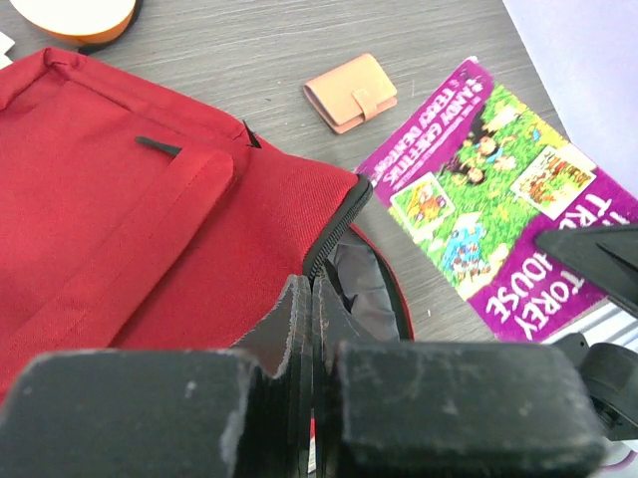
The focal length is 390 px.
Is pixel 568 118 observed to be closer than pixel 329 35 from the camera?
No

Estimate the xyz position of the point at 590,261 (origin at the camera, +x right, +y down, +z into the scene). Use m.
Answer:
(0.176, 0.013, 0.252)

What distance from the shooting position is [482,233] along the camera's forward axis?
0.290 m

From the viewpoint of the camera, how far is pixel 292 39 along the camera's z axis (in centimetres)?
51.1

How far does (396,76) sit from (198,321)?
1.374ft

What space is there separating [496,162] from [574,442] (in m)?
0.292

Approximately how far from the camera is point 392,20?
0.563m

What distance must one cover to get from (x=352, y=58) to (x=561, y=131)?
1.163 feet

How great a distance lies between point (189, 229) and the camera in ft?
1.167

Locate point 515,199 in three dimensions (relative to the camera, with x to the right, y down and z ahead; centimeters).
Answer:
(14.2, -3.0, 28.1)

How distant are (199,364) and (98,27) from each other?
0.474m

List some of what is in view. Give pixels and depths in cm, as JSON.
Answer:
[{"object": "small peach wallet", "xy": [351, 92], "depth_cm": 49.4}]

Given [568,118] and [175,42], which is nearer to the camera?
[175,42]

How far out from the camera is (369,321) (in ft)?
1.303

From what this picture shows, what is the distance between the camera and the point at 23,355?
30.2cm

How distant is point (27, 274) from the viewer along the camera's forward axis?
0.335m

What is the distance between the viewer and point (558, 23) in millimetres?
601

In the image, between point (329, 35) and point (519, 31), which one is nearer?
point (329, 35)
